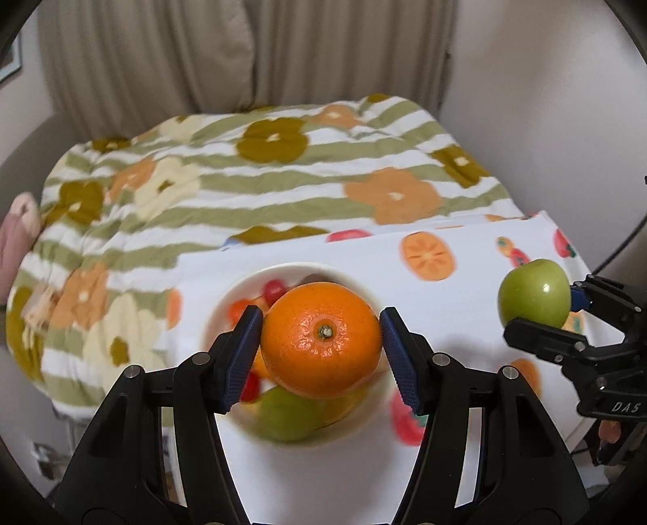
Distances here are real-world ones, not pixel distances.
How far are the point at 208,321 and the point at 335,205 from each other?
46.7 cm

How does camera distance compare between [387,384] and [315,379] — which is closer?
[315,379]

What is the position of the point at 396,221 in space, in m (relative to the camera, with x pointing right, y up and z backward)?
(0.191, 0.067, -0.614)

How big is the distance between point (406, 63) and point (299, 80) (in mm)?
585

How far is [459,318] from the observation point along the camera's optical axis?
0.272m

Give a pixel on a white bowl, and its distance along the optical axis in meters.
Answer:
(224,305), 0.245 meters

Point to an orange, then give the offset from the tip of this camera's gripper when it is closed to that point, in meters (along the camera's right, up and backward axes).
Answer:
(321, 339), offset (0.000, -0.002, 0.035)

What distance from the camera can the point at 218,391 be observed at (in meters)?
0.063

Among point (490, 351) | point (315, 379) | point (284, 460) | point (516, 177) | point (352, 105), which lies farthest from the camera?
point (352, 105)

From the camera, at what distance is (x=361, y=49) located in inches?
36.18

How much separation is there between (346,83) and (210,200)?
0.933m

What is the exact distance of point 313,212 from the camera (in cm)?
62.8

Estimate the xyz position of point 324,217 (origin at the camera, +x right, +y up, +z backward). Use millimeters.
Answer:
(7, 75, -618)

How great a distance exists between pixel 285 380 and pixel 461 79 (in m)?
1.454

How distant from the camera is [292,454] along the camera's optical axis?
0.177 meters

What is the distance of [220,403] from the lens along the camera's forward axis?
0.197ft

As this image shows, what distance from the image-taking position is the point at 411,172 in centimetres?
72.6

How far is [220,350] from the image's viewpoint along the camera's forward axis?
80 millimetres

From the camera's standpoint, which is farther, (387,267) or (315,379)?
(387,267)
